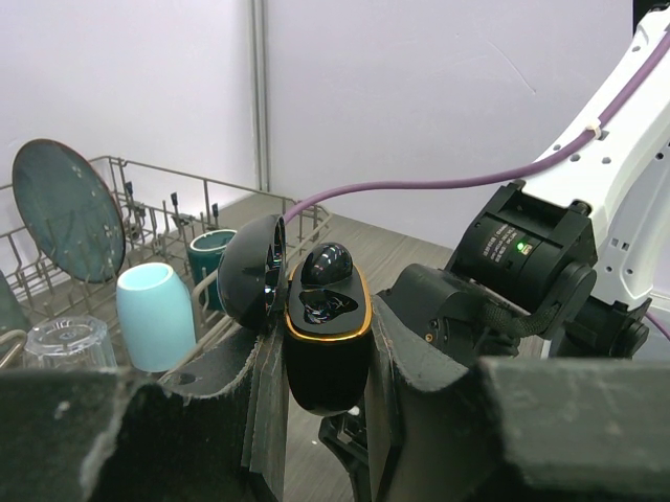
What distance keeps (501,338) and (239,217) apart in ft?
2.37

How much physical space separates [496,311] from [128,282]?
14.37 inches

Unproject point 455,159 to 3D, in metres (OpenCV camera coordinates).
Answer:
(0.229, -0.179, 0.783)

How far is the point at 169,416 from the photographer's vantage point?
44 millimetres

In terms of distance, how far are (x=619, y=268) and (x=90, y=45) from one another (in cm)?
78.9

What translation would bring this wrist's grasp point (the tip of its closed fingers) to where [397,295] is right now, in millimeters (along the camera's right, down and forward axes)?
(38, 6, 83)

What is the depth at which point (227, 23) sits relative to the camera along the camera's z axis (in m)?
0.84

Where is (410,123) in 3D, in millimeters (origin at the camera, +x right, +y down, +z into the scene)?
(146, -254, 804)

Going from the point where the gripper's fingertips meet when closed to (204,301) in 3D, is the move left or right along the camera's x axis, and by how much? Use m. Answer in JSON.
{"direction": "left", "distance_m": 0.175}

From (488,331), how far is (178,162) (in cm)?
76.0

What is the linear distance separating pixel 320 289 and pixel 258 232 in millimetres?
25

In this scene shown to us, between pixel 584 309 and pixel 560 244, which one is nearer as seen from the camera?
pixel 560 244

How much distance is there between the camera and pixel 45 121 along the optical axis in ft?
2.02

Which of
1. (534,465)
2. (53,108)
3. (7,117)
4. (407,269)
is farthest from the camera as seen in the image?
(53,108)

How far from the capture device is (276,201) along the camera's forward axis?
978mm

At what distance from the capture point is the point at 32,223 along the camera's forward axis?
596 millimetres

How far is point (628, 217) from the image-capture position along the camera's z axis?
1.297ft

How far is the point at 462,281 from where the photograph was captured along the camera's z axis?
0.24 m

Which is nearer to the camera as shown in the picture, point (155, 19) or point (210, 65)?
point (155, 19)

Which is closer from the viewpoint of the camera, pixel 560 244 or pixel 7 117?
pixel 560 244

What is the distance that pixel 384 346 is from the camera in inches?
3.66

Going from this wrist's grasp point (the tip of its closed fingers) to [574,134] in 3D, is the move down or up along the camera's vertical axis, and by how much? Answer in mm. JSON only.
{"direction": "up", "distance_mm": 100}

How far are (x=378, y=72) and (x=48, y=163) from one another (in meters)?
0.58

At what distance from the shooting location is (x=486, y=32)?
67.4cm

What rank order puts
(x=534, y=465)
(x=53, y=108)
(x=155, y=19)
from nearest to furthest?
(x=534, y=465) < (x=53, y=108) < (x=155, y=19)

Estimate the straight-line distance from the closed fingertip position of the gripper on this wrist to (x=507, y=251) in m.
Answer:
0.16

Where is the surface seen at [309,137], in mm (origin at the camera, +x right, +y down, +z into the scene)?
(-62, -268, 949)
